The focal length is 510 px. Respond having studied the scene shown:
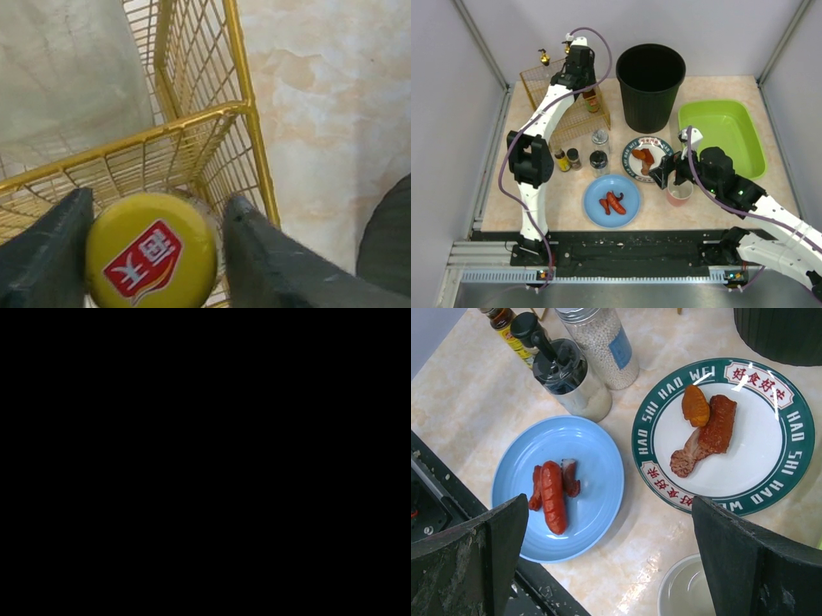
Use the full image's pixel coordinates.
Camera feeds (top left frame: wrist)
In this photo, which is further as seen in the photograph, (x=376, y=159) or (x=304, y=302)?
(x=376, y=159)

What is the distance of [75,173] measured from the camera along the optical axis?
16.2 centimetres

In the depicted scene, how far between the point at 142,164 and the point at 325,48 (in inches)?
9.13

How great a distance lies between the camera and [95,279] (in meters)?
0.12

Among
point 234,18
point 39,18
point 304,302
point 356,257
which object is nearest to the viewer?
point 304,302

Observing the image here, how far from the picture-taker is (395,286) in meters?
0.29

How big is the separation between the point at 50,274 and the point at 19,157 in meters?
0.07

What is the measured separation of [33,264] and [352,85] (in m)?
0.33

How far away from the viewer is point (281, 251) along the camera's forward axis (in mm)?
101

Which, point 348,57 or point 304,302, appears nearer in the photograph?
point 304,302

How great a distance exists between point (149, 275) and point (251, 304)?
1.08 inches

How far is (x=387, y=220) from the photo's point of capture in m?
0.33

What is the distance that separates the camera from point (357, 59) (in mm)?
381

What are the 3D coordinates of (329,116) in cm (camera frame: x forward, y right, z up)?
(37.2, 8.7, 2.7)

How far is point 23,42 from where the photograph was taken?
108 mm

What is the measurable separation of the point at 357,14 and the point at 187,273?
0.32 meters

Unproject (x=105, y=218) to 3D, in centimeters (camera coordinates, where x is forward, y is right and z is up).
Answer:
(12.1, -2.4, -1.6)

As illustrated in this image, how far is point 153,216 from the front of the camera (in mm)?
120

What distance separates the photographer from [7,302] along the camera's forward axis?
0.07m

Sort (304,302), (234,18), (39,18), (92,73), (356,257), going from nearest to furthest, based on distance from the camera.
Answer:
(304,302) → (39,18) → (92,73) → (234,18) → (356,257)

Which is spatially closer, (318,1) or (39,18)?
(39,18)

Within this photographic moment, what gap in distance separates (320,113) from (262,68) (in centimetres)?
5.2

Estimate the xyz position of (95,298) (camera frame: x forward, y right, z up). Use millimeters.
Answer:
(120, -27, -34)
